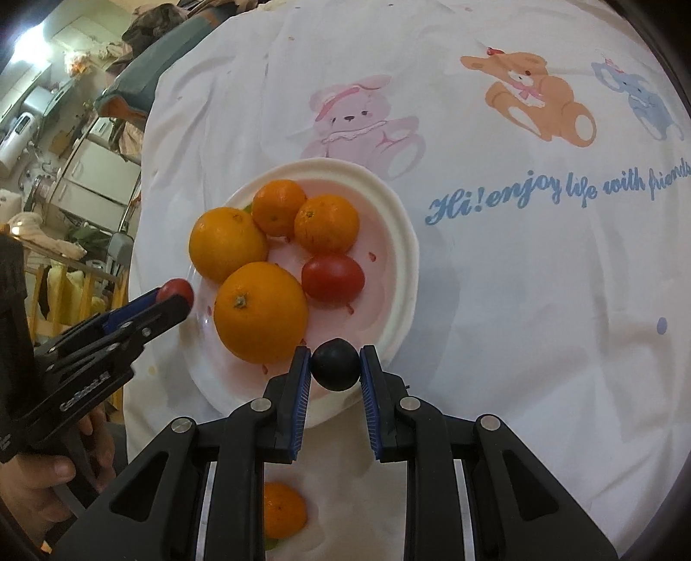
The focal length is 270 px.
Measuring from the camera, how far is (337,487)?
13.6 centimetres

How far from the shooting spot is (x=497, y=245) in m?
0.13

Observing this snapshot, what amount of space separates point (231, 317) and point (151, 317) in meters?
0.06

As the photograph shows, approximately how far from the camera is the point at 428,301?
14.3 centimetres

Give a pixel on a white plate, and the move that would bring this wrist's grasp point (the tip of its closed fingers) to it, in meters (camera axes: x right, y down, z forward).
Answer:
(401, 241), offset (0.036, -0.062, 0.016)

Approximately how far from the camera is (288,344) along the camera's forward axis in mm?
155

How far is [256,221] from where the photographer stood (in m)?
0.19

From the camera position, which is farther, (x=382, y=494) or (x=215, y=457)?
(x=382, y=494)

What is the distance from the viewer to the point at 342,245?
0.546 feet

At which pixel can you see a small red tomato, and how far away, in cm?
(332,276), 15.5 cm

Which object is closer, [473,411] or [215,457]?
[215,457]

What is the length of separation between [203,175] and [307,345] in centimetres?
23.7

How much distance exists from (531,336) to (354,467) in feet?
0.41

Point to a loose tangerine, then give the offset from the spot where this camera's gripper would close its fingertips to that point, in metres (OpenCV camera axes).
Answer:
(283, 508), offset (-0.035, 0.107, -0.004)

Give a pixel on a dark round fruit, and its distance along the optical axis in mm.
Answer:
[336,364], 110 mm

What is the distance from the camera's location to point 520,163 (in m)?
0.12

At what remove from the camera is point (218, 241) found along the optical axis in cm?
17.5

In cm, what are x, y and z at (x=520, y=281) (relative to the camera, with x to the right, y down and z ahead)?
(9.7, -0.3, 11.5)

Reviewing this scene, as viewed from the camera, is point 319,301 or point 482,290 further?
point 319,301

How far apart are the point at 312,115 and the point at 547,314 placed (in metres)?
0.26

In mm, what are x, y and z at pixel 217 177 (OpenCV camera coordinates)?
(-130, -122, 256)
